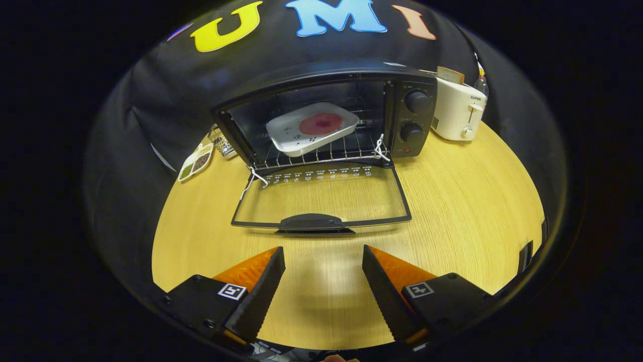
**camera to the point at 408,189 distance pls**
235 mm.

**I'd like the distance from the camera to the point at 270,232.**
225 mm.

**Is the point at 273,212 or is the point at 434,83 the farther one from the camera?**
The point at 273,212.

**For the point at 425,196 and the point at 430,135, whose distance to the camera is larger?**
The point at 430,135.

